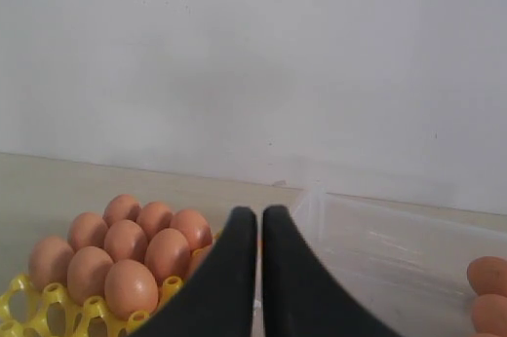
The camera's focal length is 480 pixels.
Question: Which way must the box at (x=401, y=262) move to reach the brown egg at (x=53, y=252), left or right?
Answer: left

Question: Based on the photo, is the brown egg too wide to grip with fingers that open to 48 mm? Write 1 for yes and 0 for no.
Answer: 0

